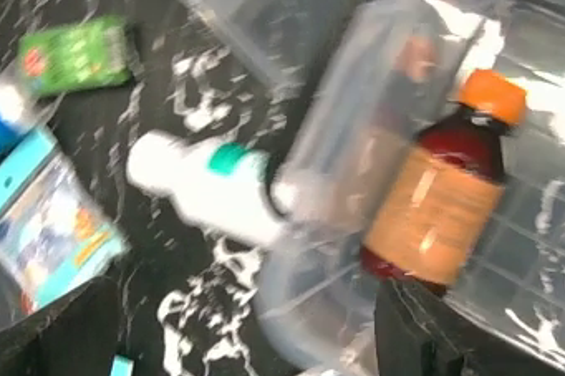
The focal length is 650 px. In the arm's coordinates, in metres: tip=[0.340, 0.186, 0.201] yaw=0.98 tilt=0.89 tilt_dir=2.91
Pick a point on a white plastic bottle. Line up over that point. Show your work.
White plastic bottle: pixel (202, 183)
Where the gripper would land: (383, 234)
Error right in the image ~ -0.086 m
Error up in the image ~ 0.022 m
Image right, in the arm's axes = (cos(yaw), sin(yaw)) = (cos(0.98), sin(0.98)) = (0.557, 0.830)
Image up, in the arm's axes = (-sin(yaw), cos(yaw)) = (-0.830, 0.557)
Move = error right * image right + error up * image up = -0.086 * (0.557, 0.830) + 0.022 * (-0.830, 0.557) = (-0.066, -0.059) m
Target = tip + move = (0.340, 0.186) + (-0.066, -0.059) = (0.274, 0.127) m
Distance to move = sqrt((-0.066)**2 + (-0.059)**2) = 0.089 m
Lined up before the move (within 0.02 m)? 0.089 >= 0.02, so no
